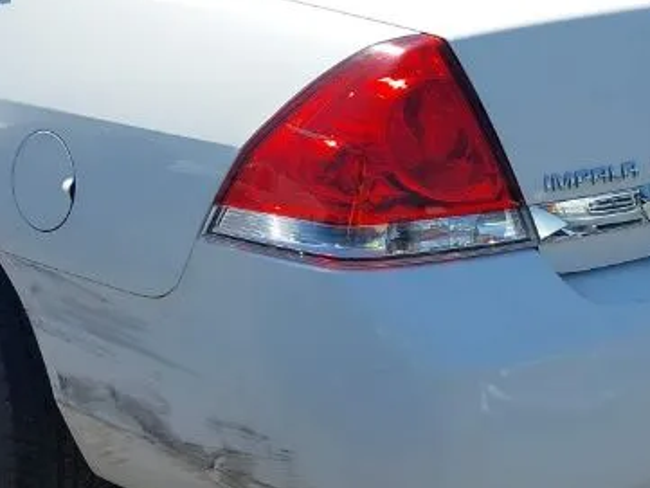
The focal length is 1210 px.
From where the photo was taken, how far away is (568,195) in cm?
183

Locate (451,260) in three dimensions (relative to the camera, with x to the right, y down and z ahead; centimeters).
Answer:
(18, 2, 175)

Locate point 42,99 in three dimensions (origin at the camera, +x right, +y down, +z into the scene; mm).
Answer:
(-494, -251, 2074)

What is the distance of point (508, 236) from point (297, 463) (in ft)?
1.49

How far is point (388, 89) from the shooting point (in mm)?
1735

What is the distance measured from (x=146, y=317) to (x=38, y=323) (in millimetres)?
321

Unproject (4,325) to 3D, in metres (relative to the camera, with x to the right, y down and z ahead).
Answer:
(-0.61, 0.15, 2.28)

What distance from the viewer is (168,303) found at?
1.88 m

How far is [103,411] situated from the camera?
2070 millimetres

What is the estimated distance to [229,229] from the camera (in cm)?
180

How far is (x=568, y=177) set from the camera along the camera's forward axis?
184 centimetres

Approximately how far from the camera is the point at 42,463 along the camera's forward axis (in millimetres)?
2345

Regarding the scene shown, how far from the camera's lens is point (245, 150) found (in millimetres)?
1792

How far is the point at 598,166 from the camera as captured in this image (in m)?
1.86

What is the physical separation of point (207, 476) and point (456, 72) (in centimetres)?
74
